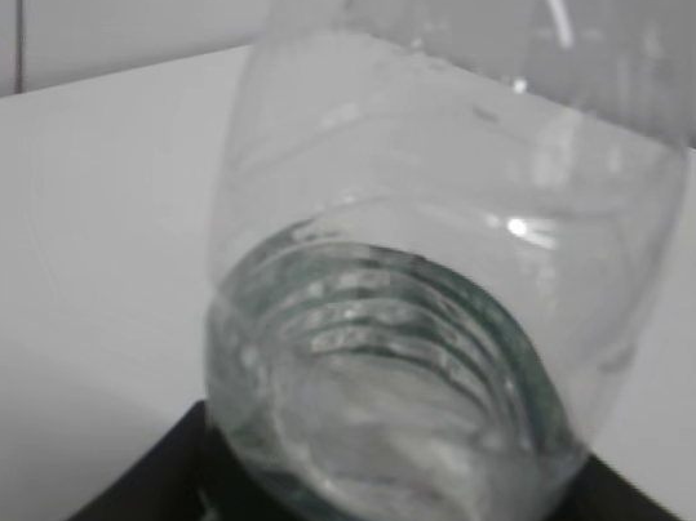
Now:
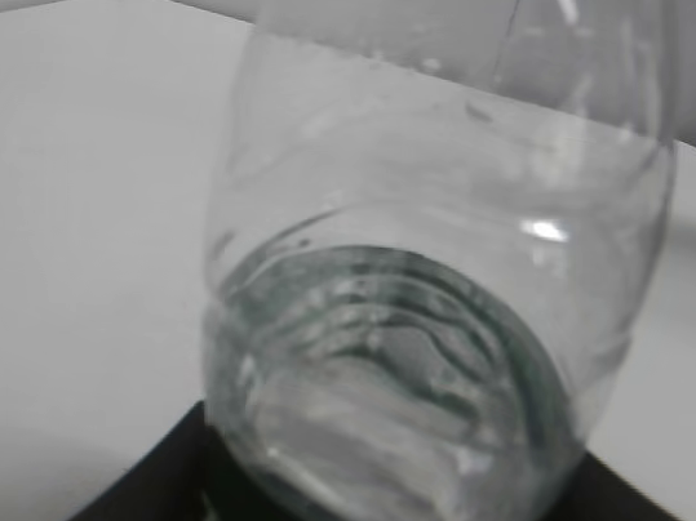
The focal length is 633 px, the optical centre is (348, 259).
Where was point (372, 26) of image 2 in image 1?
[601, 81]
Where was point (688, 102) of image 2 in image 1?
out of view
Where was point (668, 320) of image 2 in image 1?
out of view
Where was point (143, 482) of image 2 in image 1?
on the gripper
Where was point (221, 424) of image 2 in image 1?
on the gripper
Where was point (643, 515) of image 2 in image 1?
on the gripper
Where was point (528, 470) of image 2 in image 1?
on the gripper
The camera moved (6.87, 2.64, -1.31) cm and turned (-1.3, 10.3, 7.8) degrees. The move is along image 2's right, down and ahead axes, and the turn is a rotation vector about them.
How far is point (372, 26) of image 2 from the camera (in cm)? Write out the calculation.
In image 1: (601, 81)
Lens distortion: small
With the camera's turn undone = (601, 81) rotated by (1.3, -10.3, -7.8) degrees = (452, 51)
Shift in x = 452 - 372 = 80 px
Pixels from centre = 452 - 348 = 104 px
Depth = (focal length * move right - pixels from centre * move ahead) / shift = (633 * 6.87 - 104 * (-1.31)) / 80 = (4348.71 - (-136.24)) / 80 = 4484.95 / 80 = 56.1 cm
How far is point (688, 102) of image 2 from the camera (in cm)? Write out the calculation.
In image 1: out of view, so can't triangulate
Depth: about 57.4 cm
